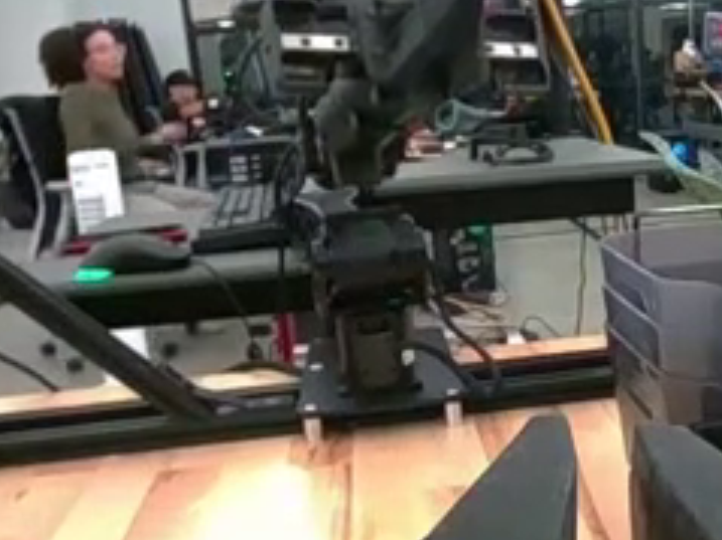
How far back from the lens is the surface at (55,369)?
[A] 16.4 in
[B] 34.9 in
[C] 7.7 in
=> [B] 34.9 in
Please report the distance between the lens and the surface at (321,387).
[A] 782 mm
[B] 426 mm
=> [A] 782 mm
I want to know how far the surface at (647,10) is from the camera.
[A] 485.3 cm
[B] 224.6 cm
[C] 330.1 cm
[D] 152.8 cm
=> [A] 485.3 cm
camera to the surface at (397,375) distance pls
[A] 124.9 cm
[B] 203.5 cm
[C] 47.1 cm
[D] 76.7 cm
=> [D] 76.7 cm
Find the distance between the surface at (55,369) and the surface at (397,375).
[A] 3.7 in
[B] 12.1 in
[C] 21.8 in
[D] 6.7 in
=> [B] 12.1 in
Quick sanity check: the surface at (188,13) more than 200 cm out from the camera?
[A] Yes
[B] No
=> [A] Yes
